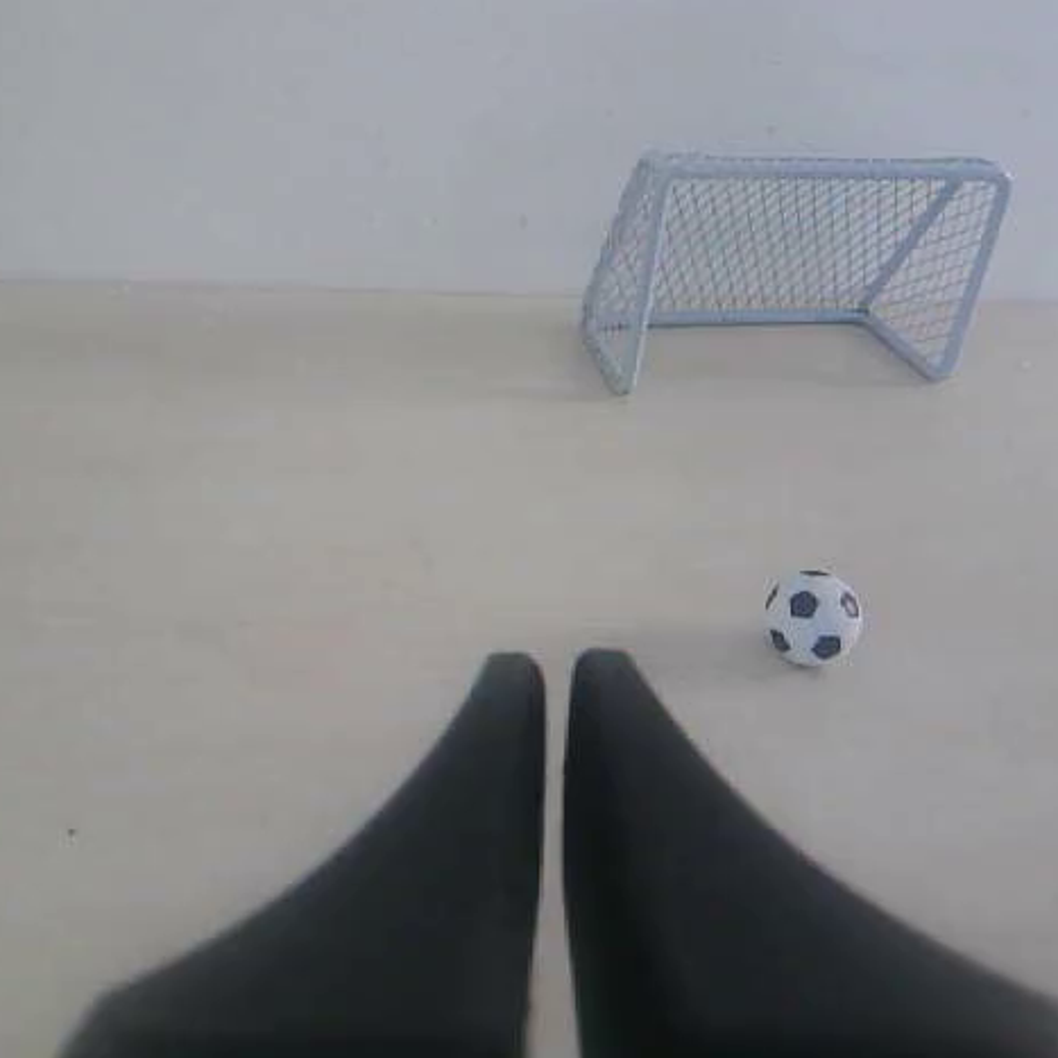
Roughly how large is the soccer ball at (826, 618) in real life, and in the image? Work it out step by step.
Physical size ≈ 3.6 cm
Edges: (764, 618), (864, 618)
Size in the image = 864 − 764 = 100 px
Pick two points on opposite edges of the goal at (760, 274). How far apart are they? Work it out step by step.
Physical size ≈ 21.9 cm
Edges: (593, 271), (985, 280)
Size in the image = √((985 − 593)² + (280 − 271)²) = 392 px
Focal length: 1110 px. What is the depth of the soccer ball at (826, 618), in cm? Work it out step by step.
Depth = focal length × physical size / size in the image = 1110 × 3.6 / 100 = 40.0 cm
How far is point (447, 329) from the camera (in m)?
0.651
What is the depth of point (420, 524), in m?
0.478
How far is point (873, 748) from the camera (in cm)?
39.0
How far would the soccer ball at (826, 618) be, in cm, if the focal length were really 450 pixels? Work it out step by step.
Depth = focal length × physical size / size in the image = 450 × 3.6 / 100 = 16.2 cm
